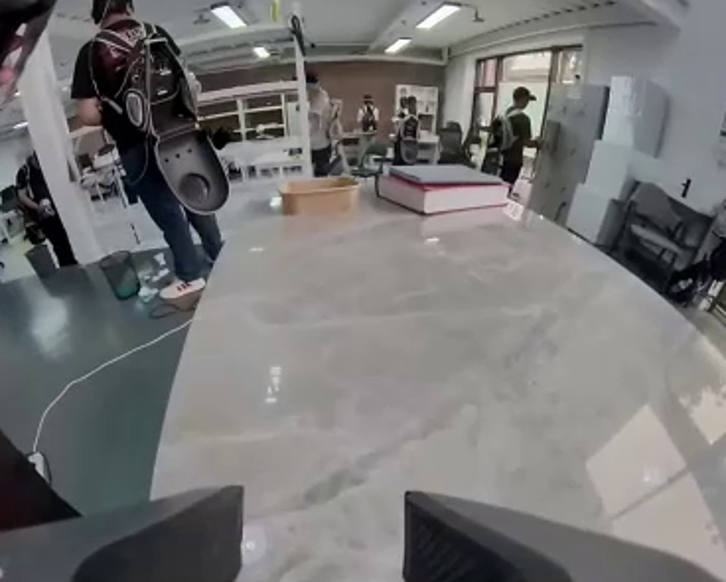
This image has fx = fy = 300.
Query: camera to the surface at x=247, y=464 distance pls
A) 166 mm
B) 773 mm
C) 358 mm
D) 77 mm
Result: A) 166 mm
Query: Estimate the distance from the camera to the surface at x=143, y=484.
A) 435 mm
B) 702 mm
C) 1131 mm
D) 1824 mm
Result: B) 702 mm
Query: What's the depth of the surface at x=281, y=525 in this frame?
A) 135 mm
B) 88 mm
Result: A) 135 mm
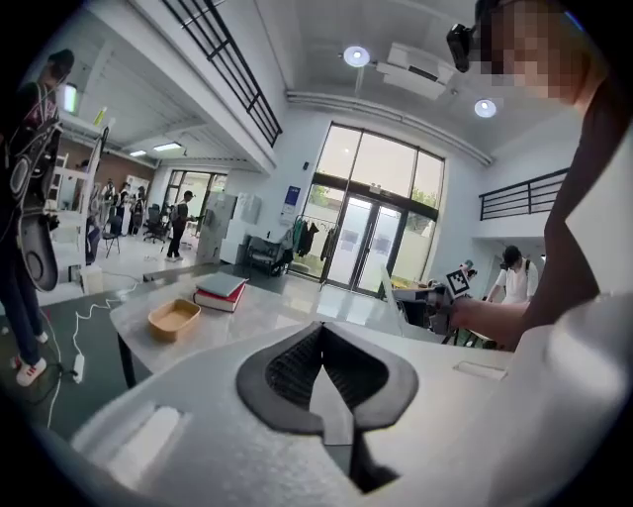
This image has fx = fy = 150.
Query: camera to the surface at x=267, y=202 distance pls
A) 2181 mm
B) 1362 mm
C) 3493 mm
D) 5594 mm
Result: C) 3493 mm
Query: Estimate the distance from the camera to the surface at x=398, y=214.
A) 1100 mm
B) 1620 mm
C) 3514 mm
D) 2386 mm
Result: C) 3514 mm
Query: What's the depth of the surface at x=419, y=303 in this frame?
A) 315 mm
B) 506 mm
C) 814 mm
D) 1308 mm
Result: A) 315 mm
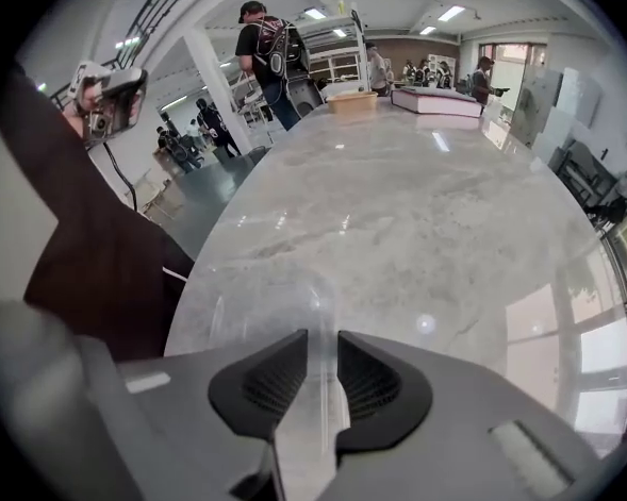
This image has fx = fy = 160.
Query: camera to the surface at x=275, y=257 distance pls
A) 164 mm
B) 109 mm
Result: A) 164 mm
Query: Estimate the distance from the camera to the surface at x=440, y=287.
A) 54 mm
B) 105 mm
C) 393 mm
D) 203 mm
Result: B) 105 mm
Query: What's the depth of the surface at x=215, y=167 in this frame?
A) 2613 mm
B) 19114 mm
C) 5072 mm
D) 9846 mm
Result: A) 2613 mm
